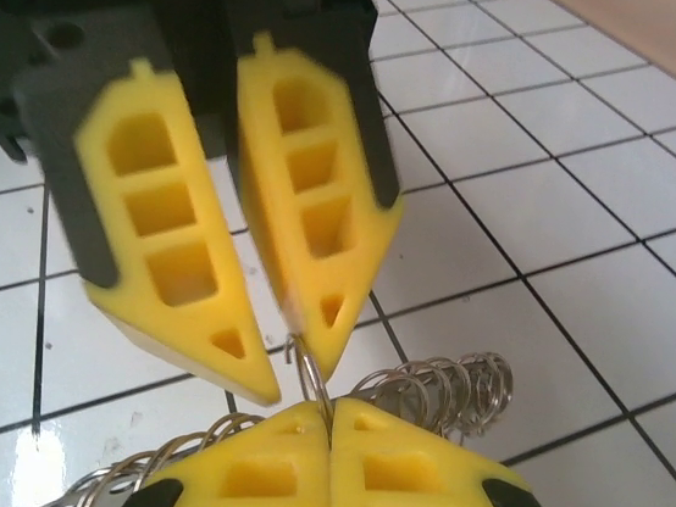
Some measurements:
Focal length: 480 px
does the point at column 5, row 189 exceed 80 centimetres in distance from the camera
no
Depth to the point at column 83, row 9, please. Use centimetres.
8.6 centimetres
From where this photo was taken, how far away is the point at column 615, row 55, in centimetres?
53.0 centimetres
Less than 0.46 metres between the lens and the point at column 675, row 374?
yes
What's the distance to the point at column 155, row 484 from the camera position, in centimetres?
6.2 centimetres
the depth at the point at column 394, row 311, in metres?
0.303 metres
